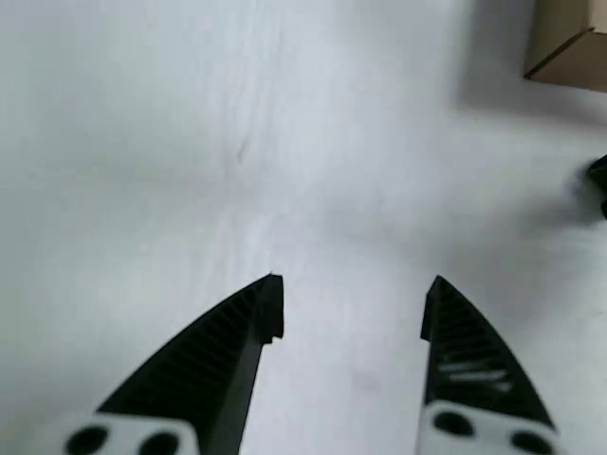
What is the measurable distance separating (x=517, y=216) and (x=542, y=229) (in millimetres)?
14

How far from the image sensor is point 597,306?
208mm

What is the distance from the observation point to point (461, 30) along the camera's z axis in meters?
0.219

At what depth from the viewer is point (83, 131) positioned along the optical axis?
22.8 cm

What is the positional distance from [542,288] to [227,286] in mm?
156

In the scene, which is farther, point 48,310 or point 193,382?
point 48,310

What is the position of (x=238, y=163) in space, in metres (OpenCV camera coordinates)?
(-0.034, -0.033, 0.222)

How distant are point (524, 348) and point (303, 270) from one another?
11.3 centimetres

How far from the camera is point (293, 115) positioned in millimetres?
221

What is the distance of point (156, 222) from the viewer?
0.223 metres

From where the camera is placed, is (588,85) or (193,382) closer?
(193,382)

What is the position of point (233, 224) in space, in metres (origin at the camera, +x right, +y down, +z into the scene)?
(-0.036, -0.002, 0.220)

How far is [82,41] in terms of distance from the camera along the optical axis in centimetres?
23.1

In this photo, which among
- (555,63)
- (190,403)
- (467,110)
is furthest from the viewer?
(467,110)

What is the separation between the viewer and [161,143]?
0.225m

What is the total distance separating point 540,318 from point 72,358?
0.773ft

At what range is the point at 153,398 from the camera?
84 mm

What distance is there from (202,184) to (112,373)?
10.7cm

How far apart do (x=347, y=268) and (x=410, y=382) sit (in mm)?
63

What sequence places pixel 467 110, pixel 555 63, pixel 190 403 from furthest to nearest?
pixel 467 110
pixel 555 63
pixel 190 403

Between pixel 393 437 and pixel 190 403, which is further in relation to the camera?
pixel 393 437

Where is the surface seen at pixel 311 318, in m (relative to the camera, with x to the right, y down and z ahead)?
(0.004, 0.046, 0.216)

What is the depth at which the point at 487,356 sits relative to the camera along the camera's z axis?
9.5 cm
